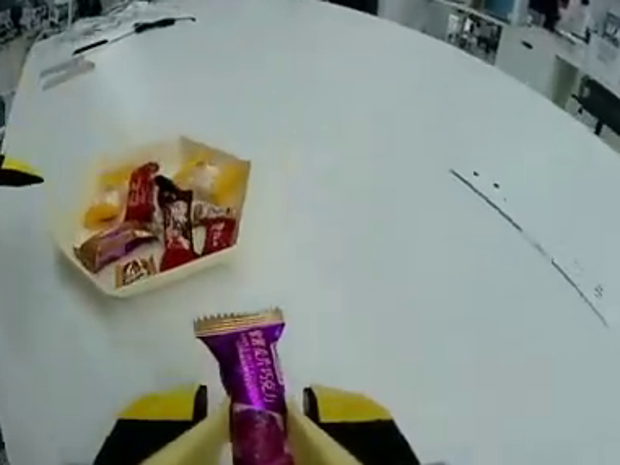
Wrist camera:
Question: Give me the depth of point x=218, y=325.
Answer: around 14.0 centimetres

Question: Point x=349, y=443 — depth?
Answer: around 7.6 centimetres

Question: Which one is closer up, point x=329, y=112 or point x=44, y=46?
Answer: point x=329, y=112

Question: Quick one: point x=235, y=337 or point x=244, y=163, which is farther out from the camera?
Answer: point x=244, y=163

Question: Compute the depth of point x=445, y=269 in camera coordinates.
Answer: around 32.3 centimetres

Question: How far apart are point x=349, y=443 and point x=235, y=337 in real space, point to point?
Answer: around 7.5 centimetres

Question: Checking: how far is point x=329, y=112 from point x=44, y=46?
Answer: around 133.2 centimetres

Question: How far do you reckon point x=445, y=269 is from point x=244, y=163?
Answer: around 23.2 centimetres

